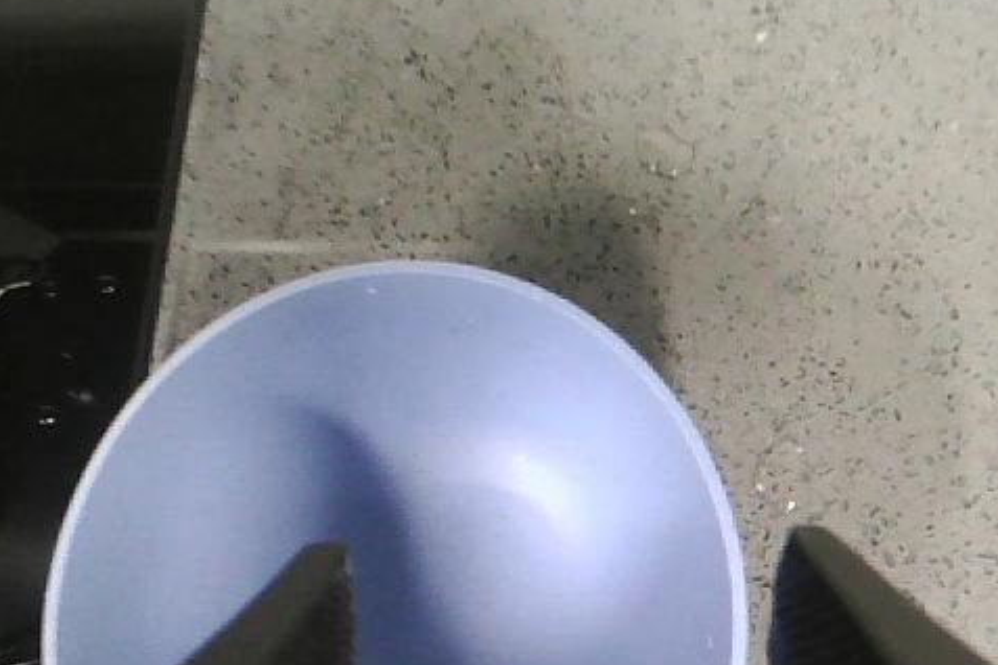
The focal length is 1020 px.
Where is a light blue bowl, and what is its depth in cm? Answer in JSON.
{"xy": [434, 417], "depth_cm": 28.2}
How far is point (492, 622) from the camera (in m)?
0.273
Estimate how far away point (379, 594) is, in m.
0.278
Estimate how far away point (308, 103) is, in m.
0.332
